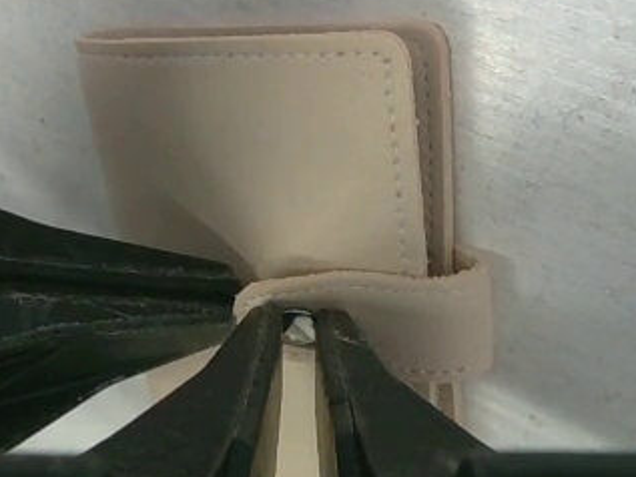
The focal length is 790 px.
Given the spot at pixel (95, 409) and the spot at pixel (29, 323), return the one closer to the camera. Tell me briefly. Closer: the spot at pixel (29, 323)
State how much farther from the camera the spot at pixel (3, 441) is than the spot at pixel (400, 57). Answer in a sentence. The gap is 21 mm.
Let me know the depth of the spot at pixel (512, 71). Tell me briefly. Close to 129 mm.
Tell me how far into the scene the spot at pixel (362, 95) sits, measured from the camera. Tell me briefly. Around 133 mm.
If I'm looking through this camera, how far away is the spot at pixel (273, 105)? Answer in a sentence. It's about 142 mm away.
